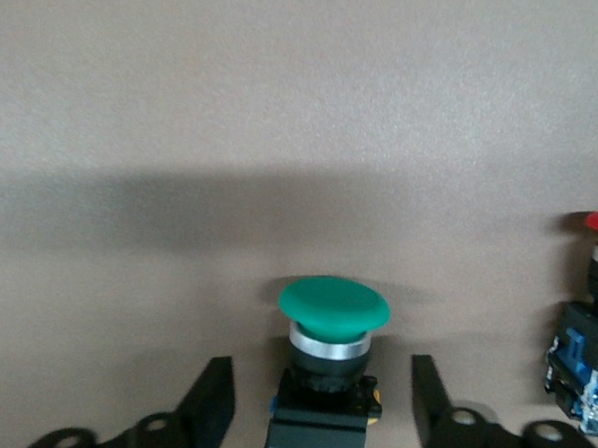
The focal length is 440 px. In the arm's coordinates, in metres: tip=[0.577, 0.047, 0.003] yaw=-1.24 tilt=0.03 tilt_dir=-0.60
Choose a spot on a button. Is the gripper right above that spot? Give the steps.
Button: at (331, 371)
Where the gripper would land: (321, 373)
Offset right in the image ≈ 0.005 m
Offset up in the image ≈ 0.010 m
Image right, in the arm's axes = (cos(yaw), sin(yaw)) = (cos(-1.24), sin(-1.24)) = (0.325, -0.946)
Image up, in the arm's axes = (-sin(yaw), cos(yaw)) = (0.946, 0.325)
Move = offset right × image right + offset up × image up = 0.005 × (0.325, -0.946) + 0.010 × (0.946, 0.325) = (0.011, -0.001) m
Target = tip + move = (0.577, 0.047) + (0.011, -0.001) = (0.588, 0.046) m
Distance to move = √(0.011² + (-0.001)²) = 0.011 m
Lined up (within 0.02 m)? 0.011 < 0.02, so yes
